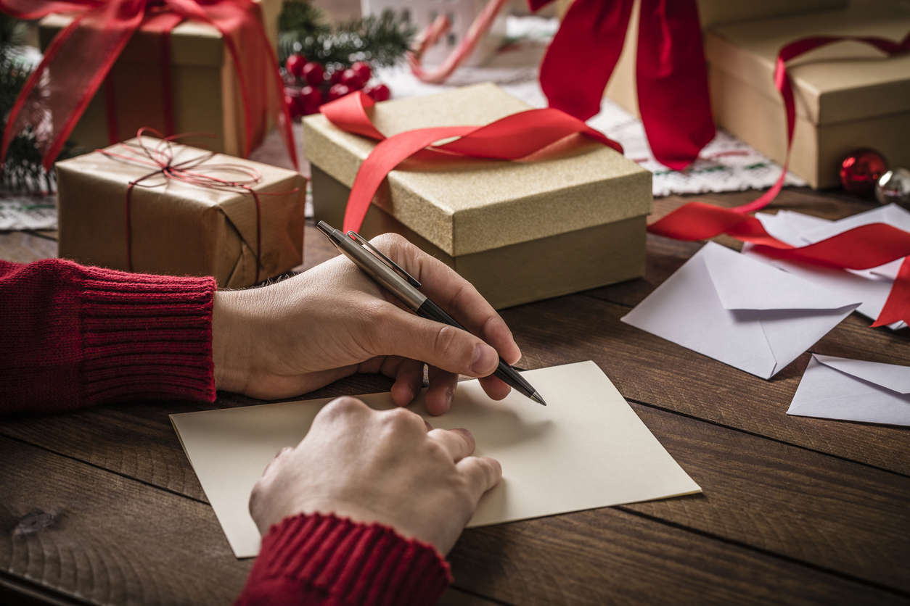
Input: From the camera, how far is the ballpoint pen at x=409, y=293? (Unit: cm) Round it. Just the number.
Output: 60
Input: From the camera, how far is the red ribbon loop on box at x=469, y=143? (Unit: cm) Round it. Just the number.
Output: 70
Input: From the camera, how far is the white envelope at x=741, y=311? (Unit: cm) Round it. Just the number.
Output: 67
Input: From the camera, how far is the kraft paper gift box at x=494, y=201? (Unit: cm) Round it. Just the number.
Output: 66
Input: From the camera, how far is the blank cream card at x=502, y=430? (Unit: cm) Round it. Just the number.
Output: 58
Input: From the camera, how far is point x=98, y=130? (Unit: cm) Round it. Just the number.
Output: 83
